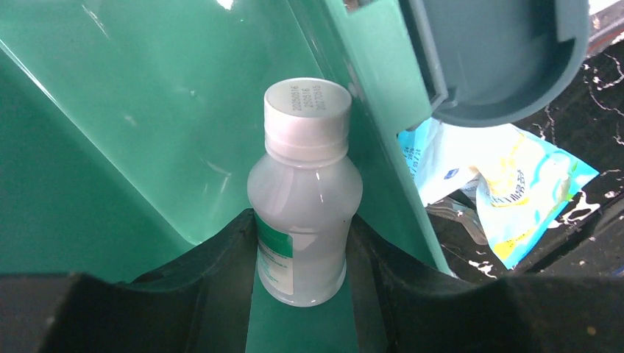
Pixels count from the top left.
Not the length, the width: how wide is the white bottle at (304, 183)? about 4 cm
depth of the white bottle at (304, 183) about 10 cm
